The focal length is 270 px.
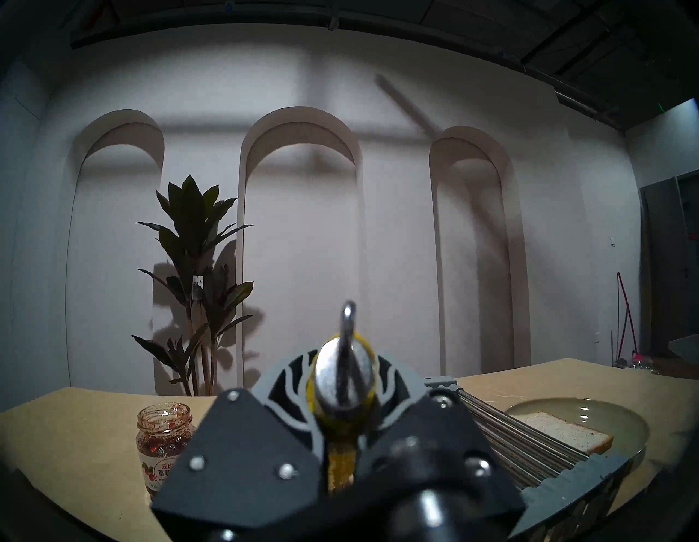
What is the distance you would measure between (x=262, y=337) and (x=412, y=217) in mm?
1291

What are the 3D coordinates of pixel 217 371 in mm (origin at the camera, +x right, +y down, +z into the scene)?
(-741, 597, 1486)

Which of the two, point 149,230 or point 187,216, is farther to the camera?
point 149,230

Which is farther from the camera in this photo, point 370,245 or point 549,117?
point 549,117

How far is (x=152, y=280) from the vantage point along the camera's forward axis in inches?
63.50

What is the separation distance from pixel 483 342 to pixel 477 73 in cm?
230.3

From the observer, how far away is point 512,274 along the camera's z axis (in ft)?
6.773

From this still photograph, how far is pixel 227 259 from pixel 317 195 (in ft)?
2.524

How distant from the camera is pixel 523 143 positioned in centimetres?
206.5

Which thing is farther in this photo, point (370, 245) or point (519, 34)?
point (519, 34)

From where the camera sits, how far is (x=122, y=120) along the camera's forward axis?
5.254 feet

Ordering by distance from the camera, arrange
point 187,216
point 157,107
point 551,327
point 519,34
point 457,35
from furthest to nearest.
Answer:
point 519,34 > point 457,35 > point 551,327 > point 157,107 > point 187,216

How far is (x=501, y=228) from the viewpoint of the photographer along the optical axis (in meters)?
2.146

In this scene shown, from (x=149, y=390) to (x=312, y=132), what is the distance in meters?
2.127

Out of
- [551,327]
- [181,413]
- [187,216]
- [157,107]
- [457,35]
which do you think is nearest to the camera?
[181,413]

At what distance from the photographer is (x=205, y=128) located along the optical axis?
1593 millimetres

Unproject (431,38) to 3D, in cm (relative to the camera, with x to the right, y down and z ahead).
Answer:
(79.0, -207.1, 205.9)

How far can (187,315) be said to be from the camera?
54.15 inches

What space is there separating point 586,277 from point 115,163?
12.796 ft

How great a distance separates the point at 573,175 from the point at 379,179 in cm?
196.5

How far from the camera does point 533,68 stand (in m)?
2.236

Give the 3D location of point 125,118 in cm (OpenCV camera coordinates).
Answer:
(-156.7, -108.4, 158.1)

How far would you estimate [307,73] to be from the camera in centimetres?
176.7
